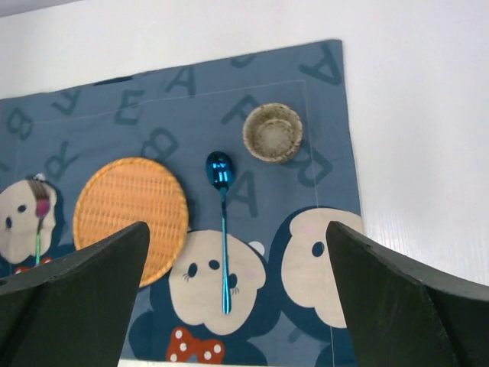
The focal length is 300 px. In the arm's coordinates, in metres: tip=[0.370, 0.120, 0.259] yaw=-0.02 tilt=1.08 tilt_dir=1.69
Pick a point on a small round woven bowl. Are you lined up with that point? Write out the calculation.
Small round woven bowl: pixel (272, 128)
Where the gripper would land if lowered vertically: (285, 236)
Error right in the picture ≈ -0.013 m
Error up in the picture ≈ 0.142 m
Picture right, in the arm's axes = (cos(yaw), sin(yaw)) = (cos(-0.02), sin(-0.02)) = (1.000, -0.020)
Picture up, in the arm's axes = (-sin(yaw), cos(yaw)) = (0.020, 1.000)
Move = error right × picture right + error up × picture up = -0.013 × (1.000, -0.020) + 0.142 × (0.020, 1.000) = (-0.010, 0.142) m
Goal = tip + move = (0.370, 0.120) + (-0.010, 0.142) = (0.360, 0.262) m
Distance to move = √((-0.010)² + 0.142²) = 0.142 m
Lined up (within 0.02 m)? 0.142 ≥ 0.02, so no
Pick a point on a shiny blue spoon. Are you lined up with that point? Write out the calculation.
Shiny blue spoon: pixel (219, 168)
Where the gripper would land if lowered vertically: (285, 236)
Error right in the picture ≈ -0.079 m
Error up in the picture ≈ 0.085 m
Picture right, in the arm's axes = (cos(yaw), sin(yaw)) = (cos(-0.02), sin(-0.02)) = (1.000, -0.020)
Picture up, in the arm's axes = (-sin(yaw), cos(yaw)) = (0.020, 1.000)
Move = error right × picture right + error up × picture up = -0.079 × (1.000, -0.020) + 0.085 × (0.020, 1.000) = (-0.077, 0.087) m
Goal = tip + move = (0.370, 0.120) + (-0.077, 0.087) = (0.293, 0.207) m
Distance to move = √((-0.077)² + 0.087²) = 0.116 m
Lined up (within 0.02 m)? 0.116 ≥ 0.02, so no
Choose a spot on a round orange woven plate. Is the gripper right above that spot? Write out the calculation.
Round orange woven plate: pixel (131, 190)
Where the gripper would land if lowered vertically: (285, 236)
Error right in the picture ≈ -0.216 m
Error up in the picture ≈ 0.066 m
Picture right, in the arm's axes = (cos(yaw), sin(yaw)) = (cos(-0.02), sin(-0.02)) = (1.000, -0.020)
Picture up, in the arm's axes = (-sin(yaw), cos(yaw)) = (0.020, 1.000)
Move = error right × picture right + error up × picture up = -0.216 × (1.000, -0.020) + 0.066 × (0.020, 1.000) = (-0.215, 0.070) m
Goal = tip + move = (0.370, 0.120) + (-0.215, 0.070) = (0.155, 0.190) m
Distance to move = √((-0.215)² + 0.070²) = 0.226 m
Lined up (within 0.02 m)? 0.226 ≥ 0.02, so no
